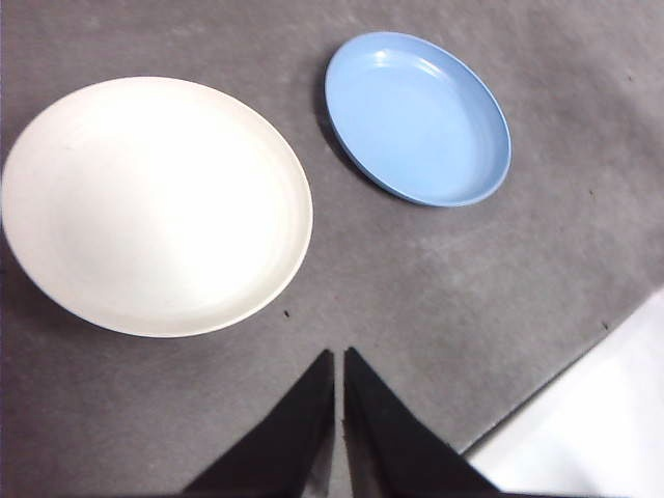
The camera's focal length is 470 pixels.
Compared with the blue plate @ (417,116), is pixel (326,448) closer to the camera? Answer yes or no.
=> yes
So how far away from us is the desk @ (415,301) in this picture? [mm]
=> In this image, the depth of the desk @ (415,301) is roughly 399 mm.
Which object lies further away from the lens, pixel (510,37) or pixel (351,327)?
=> Out of pixel (510,37) and pixel (351,327), the one further from the camera is pixel (510,37).
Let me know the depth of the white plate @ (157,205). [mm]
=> Relative to the camera, the white plate @ (157,205) sits at a depth of 342 mm.
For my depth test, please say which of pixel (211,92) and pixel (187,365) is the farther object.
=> Of pixel (211,92) and pixel (187,365), the more remote from the camera is pixel (211,92).
